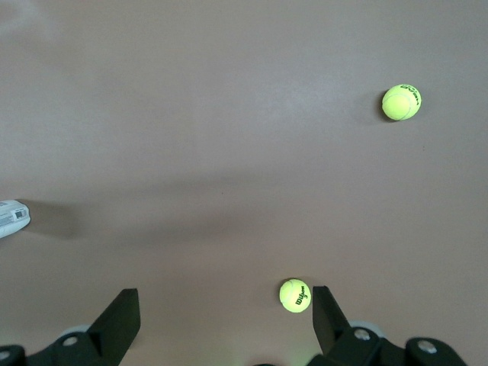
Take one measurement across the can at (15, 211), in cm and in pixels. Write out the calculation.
Actual span ~ 7.3 cm
Opposite edges: (15, 200), (15, 232)
Span in the image = 232 - 200 = 32 px
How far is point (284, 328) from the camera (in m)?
0.70
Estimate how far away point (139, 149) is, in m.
0.64
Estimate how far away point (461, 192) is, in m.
0.62
